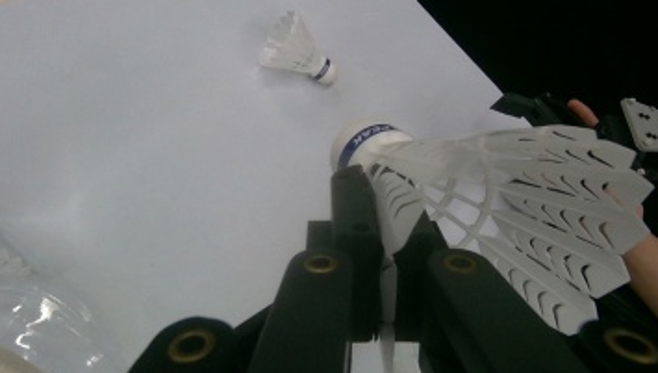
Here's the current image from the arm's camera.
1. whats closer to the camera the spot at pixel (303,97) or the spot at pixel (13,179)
The spot at pixel (13,179)
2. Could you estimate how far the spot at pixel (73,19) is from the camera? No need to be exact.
Around 13 inches
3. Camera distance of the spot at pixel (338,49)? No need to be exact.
Around 18 inches
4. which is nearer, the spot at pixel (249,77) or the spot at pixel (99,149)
The spot at pixel (99,149)
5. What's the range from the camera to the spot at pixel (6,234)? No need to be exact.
Around 11 inches
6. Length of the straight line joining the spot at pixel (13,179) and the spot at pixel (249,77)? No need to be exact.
Around 8 inches
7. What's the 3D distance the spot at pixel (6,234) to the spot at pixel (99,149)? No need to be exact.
Around 3 inches
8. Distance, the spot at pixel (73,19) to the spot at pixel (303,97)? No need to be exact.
Around 9 inches
